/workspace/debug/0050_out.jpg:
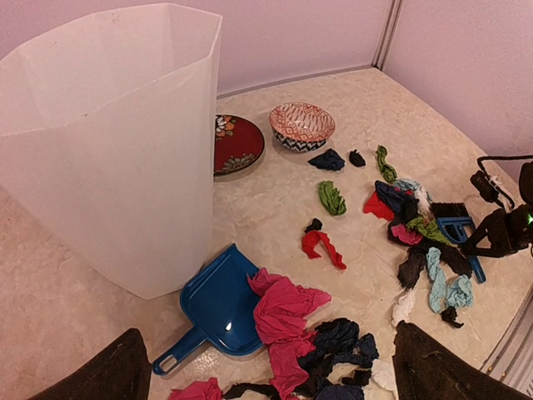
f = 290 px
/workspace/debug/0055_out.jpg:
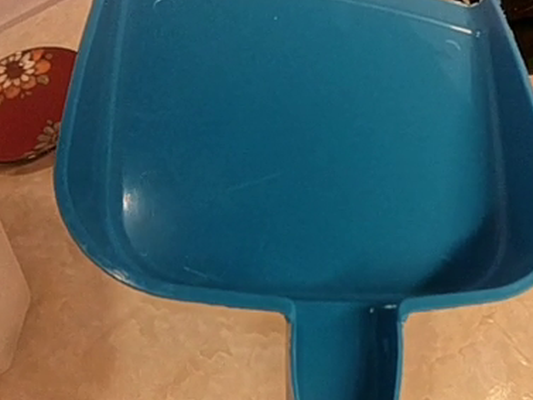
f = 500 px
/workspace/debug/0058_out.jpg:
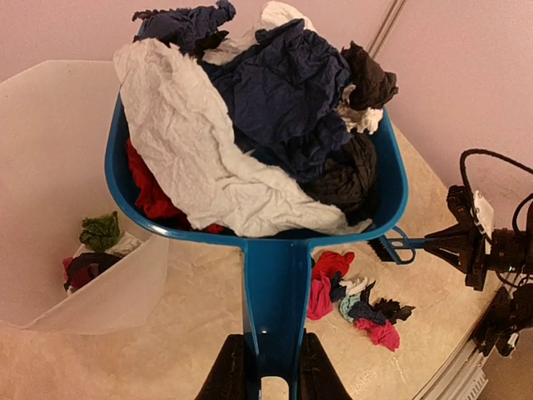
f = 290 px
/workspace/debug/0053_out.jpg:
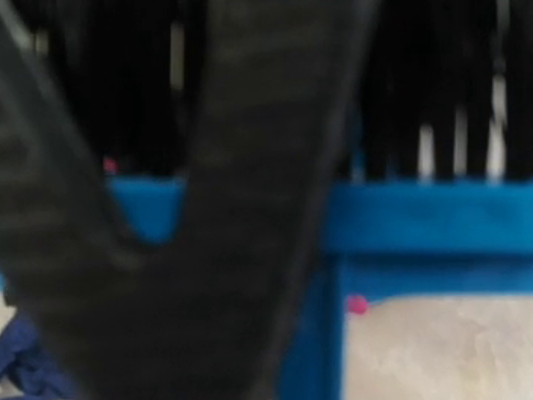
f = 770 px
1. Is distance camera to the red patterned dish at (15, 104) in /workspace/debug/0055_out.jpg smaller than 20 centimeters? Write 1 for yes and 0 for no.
0
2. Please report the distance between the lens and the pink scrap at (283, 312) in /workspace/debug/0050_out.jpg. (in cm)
About 32.4 centimeters from the camera.
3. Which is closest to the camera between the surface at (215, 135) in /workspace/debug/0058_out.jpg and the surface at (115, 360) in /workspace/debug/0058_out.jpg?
The surface at (215, 135) in /workspace/debug/0058_out.jpg is closer.
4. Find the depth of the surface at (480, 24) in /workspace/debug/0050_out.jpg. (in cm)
The depth is 51.5 centimeters.
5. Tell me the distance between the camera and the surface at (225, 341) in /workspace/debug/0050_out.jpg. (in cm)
It's 31.7 centimeters away.
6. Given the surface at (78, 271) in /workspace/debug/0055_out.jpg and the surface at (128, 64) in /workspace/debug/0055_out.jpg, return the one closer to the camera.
The surface at (128, 64) in /workspace/debug/0055_out.jpg is nearer the lens.
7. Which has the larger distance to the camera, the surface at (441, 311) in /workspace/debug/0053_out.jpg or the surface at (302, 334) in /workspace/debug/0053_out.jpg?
The farther one is the surface at (441, 311) in /workspace/debug/0053_out.jpg.
